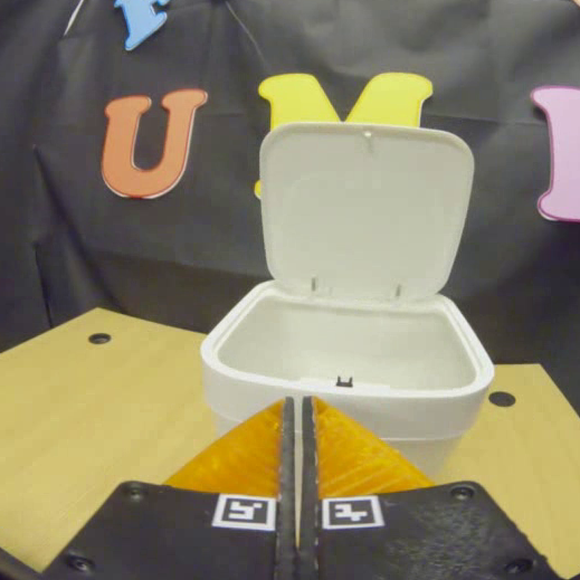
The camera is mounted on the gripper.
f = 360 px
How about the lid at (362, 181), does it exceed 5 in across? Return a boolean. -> True
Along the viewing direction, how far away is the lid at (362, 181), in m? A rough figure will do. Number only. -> 0.34
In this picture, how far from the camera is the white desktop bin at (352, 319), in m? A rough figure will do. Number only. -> 0.37
